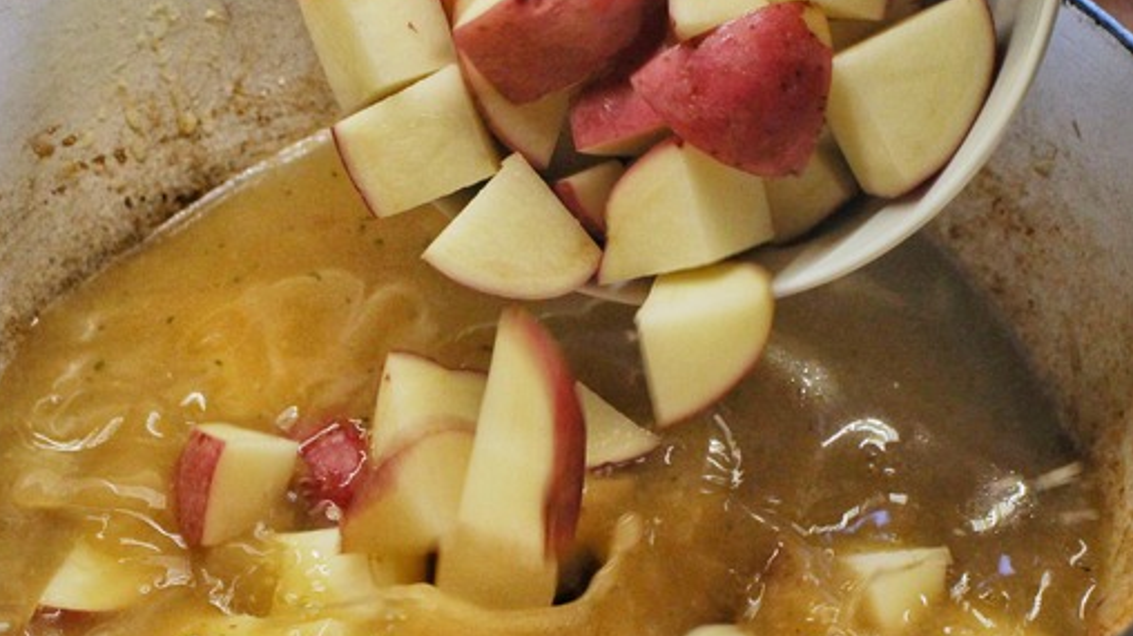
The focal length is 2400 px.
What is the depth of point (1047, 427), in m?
0.526
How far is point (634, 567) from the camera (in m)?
0.468
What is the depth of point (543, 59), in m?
0.469
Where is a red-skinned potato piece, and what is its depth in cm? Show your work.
Location: (746, 90)
Endpoints: (638, 94), (828, 88)
Span in the image = √((828 - 638)² + (94 - 88)²) = 190 px
Real span ≈ 3.6 cm
Depth = focal length · real span / span in the image = 2400 · 3.6 / 190 = 45.5 cm
